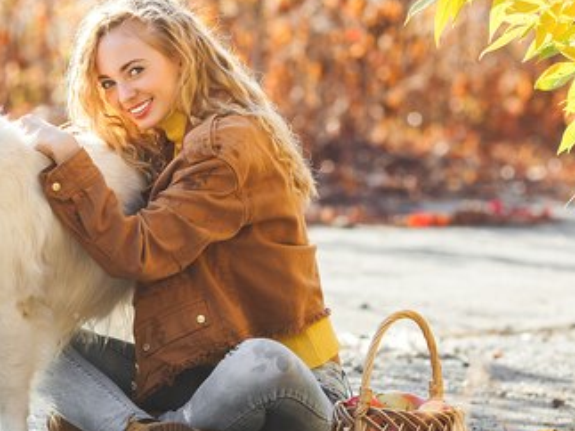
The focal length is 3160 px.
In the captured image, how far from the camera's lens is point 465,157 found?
27.0 m

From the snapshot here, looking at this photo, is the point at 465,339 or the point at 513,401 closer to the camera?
the point at 513,401

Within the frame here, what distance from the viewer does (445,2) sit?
7.21m

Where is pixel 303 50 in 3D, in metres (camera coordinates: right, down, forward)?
(0.12, -1.27, 24.34)

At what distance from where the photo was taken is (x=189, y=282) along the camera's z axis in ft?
27.3

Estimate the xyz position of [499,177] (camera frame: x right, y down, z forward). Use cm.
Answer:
(173, -31, 2585)

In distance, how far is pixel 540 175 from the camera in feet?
86.5

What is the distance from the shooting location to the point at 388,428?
746cm

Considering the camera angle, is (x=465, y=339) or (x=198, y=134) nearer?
(x=198, y=134)

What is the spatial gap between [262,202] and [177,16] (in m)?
0.67

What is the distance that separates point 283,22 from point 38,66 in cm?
275

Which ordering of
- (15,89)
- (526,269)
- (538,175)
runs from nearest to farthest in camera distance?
(526,269) → (15,89) → (538,175)

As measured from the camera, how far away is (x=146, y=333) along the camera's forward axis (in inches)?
327

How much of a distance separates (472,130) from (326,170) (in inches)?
208

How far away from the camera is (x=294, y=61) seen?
2434 cm

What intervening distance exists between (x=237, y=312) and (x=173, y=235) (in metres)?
0.35

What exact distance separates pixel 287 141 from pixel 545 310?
5.89 metres

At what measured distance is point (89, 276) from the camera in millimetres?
8568

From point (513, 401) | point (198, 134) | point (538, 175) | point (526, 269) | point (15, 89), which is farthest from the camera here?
point (538, 175)

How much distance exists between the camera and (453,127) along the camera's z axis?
1112 inches

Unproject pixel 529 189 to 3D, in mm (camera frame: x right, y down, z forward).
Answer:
(1896, -202, 24803)

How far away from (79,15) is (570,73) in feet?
52.3

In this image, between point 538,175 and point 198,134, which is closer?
point 198,134
